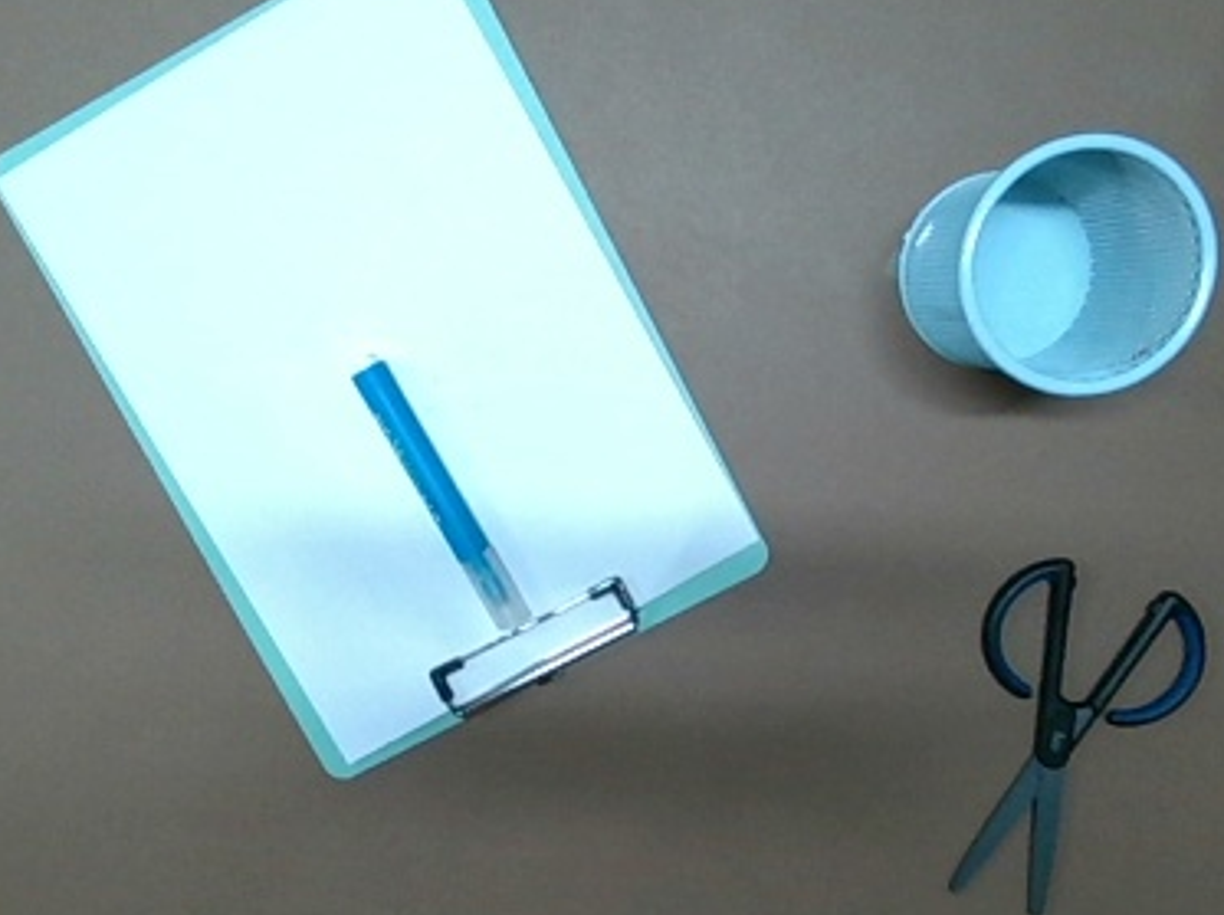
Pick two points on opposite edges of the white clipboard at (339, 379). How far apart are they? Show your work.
Actual span ≈ 22.0 cm
Edge pixels: (163, 476), (606, 234)
Apparent span = √((606 − 163)² + (476 − 234)²) = 505 px
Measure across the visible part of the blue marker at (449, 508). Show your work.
Actual span ≈ 12.9 cm
Edge pixels: (366, 367), (517, 624)
Apparent span = √((517 − 366)² + (624 − 367)²) = 298 px
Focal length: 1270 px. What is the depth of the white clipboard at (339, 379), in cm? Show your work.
Depth = focal length × actual span / apparent span = 1270 × 22.0 / 505 = 55.3 cm
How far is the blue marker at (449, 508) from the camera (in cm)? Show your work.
Depth = focal length × actual span / apparent span = 1270 × 12.9 / 298 = 55.0 cm
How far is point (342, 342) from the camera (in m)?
0.55
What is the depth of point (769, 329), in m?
0.54
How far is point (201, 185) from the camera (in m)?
0.54
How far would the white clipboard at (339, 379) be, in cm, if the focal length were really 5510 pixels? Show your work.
Depth = focal length × actual span / apparent span = 5510 × 22.0 / 505 = 240.0 cm
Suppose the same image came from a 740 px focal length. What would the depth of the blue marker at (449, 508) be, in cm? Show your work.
Depth = focal length × actual span / apparent span = 740 × 12.9 / 298 = 32.0 cm
